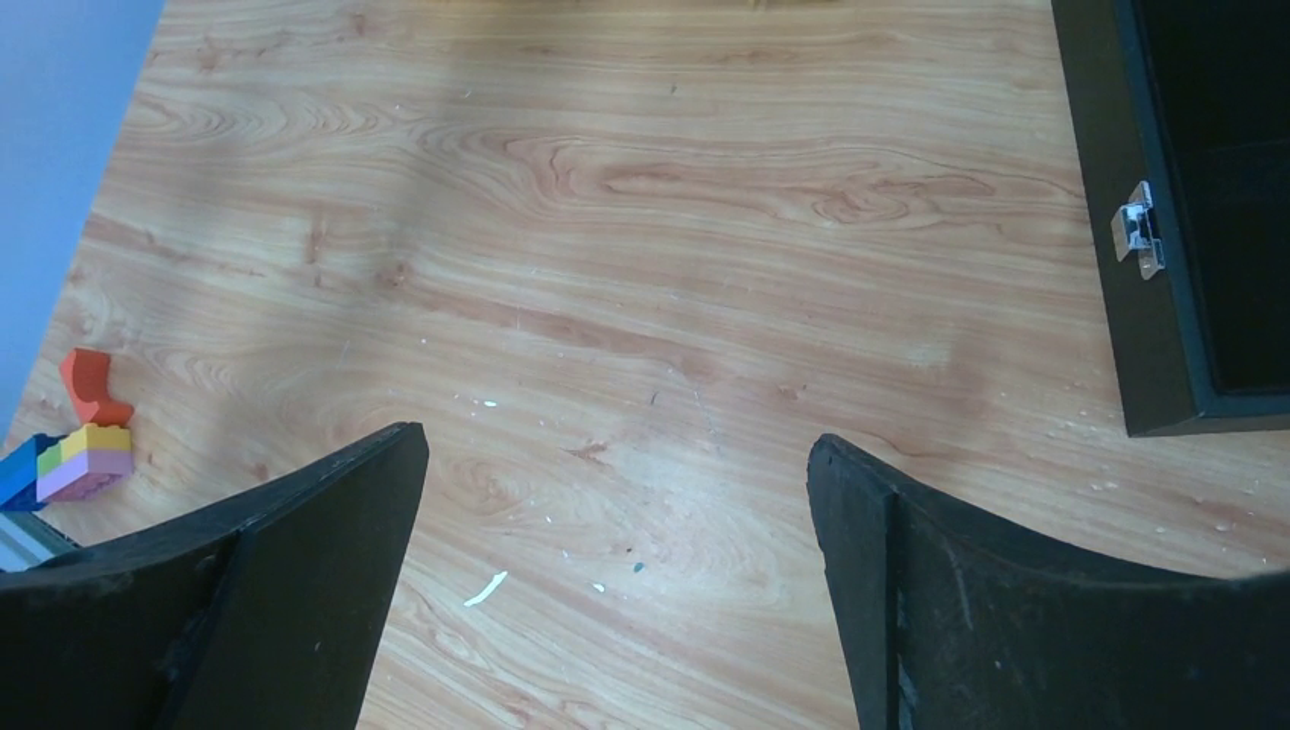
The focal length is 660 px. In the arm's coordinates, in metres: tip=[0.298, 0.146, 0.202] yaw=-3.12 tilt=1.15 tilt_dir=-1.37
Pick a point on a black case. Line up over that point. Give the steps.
Black case: at (1175, 64)
Going straight down, the gripper lands at: (778, 482)
Offset right in the picture ≈ 0.167 m
Offset up in the picture ≈ 0.143 m
Picture right, in the arm's axes = (cos(yaw), sin(yaw)) = (cos(-3.12), sin(-3.12)) = (-1.000, -0.022)
Picture up, in the arm's axes = (-sin(yaw), cos(yaw)) = (0.022, -1.000)
Move = offset right × picture right + offset up × picture up = 0.167 × (-1.000, -0.022) + 0.143 × (0.022, -1.000) = (-0.164, -0.147) m
Goal = tip + move = (0.298, 0.146) + (-0.164, -0.147) = (0.134, -0.001) m
Length of the move = √((-0.164)² + (-0.147)²) = 0.220 m
Lined up already (within 0.02 m)? 0.220 ≥ 0.02, so no
